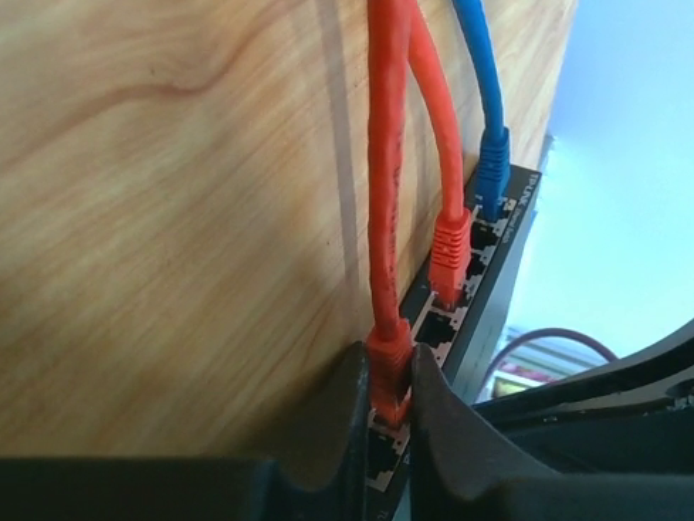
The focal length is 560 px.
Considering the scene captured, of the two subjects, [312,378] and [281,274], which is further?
[312,378]

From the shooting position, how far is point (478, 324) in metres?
0.177

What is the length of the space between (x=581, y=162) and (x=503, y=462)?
0.500 m

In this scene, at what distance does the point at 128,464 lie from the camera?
34 millimetres

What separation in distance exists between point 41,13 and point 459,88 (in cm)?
13.3

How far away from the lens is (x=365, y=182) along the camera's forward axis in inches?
4.68

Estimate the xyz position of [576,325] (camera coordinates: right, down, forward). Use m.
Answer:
(0.294, 0.083, 0.683)

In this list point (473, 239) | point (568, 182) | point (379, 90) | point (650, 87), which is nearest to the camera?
point (379, 90)

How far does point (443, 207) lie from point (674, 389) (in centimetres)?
8.3

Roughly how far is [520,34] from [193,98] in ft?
0.631

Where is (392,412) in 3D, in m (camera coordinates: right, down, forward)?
(0.012, 0.040, 0.144)

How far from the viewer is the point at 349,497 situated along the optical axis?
0.079 m

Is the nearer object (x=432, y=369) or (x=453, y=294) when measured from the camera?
(x=432, y=369)

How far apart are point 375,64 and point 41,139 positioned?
0.165 ft

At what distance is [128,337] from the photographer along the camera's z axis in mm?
67

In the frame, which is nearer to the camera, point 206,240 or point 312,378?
point 206,240

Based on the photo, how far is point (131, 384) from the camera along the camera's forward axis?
0.070 meters

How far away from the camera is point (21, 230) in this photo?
5.1cm

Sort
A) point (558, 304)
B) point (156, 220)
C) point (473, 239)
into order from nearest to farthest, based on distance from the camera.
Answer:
point (156, 220), point (473, 239), point (558, 304)

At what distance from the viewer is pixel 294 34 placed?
0.079 meters

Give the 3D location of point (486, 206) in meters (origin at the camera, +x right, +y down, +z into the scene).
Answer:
(0.049, -0.019, 0.192)

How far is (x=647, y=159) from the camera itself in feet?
1.586

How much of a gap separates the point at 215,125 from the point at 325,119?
2.9cm
